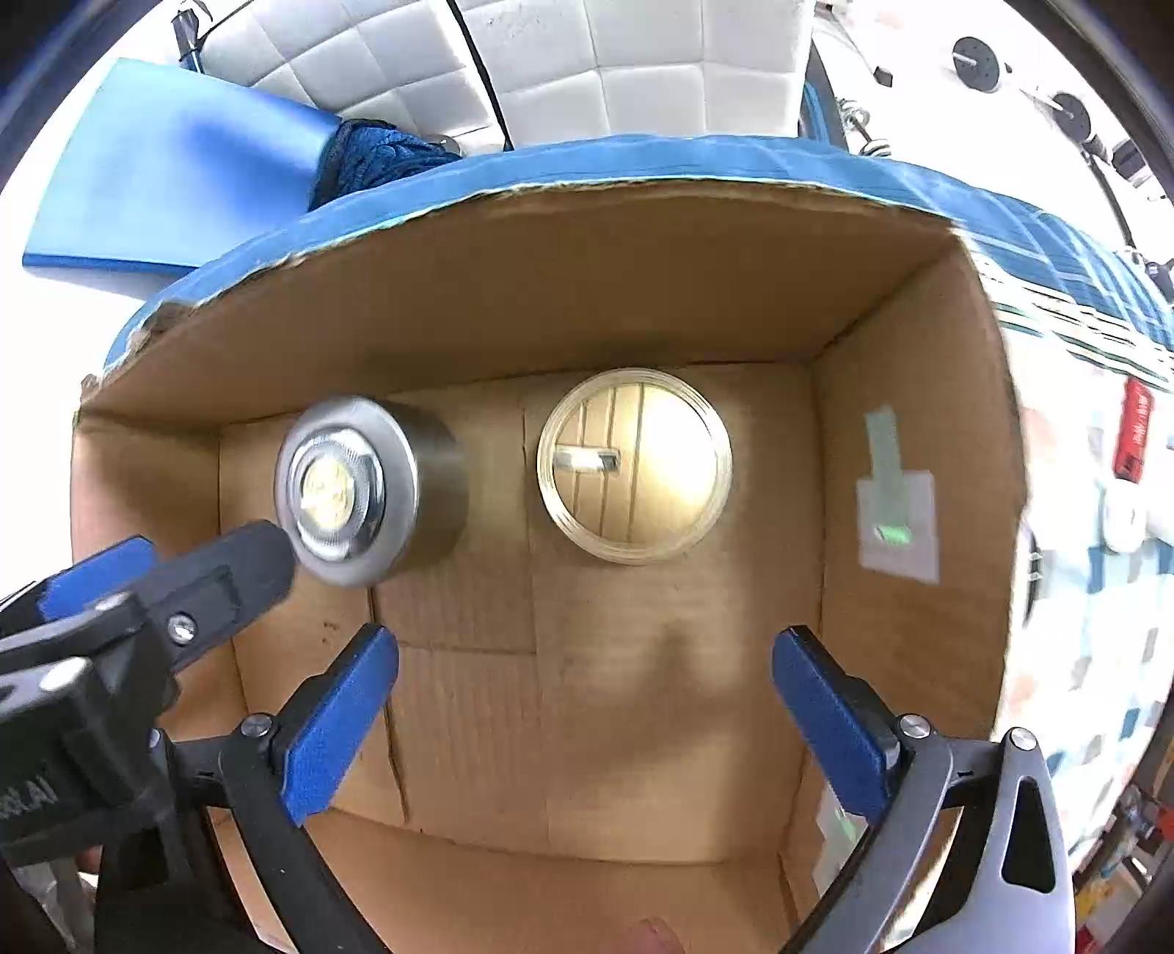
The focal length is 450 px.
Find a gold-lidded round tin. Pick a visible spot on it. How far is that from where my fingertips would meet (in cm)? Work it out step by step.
Where the fingertips would meet: pixel (586, 623), depth: about 12.9 cm
Gold-lidded round tin: pixel (633, 452), depth: about 14.1 cm
Forward = object depth - fingertip depth = 14.1 - 12.9 = 1.2 cm
Right of the fingertips: about 1.5 cm
Down from the fingertips: about -5.1 cm
Total distance = sqrt(forward^2 + right^2 + down^2) = sqrt(1.2^2 + 1.5^2 + (-5.1)^2) = 5.4 cm
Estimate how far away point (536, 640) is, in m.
0.180
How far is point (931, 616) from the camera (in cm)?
8.9
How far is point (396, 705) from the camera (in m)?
0.191
